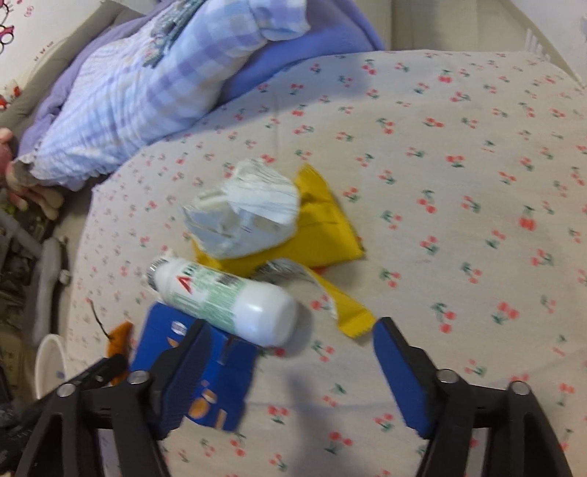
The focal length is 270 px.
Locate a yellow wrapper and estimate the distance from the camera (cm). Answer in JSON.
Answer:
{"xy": [323, 219], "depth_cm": 18.0}

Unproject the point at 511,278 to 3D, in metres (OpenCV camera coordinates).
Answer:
(0.136, 0.019, 0.133)

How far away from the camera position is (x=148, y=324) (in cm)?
19.5

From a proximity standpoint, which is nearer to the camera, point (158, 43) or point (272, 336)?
point (272, 336)

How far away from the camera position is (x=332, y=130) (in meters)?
0.224

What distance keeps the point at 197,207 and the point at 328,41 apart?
0.734 ft

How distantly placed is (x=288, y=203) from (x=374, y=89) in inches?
6.98

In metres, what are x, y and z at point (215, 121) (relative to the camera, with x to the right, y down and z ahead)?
(-0.095, -0.151, 0.294)

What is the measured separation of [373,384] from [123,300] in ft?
0.823

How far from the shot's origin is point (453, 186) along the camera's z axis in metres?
0.169

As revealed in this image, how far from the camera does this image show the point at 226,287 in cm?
15.8

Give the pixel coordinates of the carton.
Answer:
(206,374)

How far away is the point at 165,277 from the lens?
0.177 m

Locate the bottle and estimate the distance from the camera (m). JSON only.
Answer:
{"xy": [228, 297], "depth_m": 0.154}

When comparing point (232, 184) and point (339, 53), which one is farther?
point (339, 53)

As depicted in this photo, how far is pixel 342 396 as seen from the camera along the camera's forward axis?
144 mm

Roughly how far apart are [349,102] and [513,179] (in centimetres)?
16.1

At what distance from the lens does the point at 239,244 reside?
6.30 inches

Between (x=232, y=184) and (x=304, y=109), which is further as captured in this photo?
(x=304, y=109)

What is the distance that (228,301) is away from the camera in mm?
153
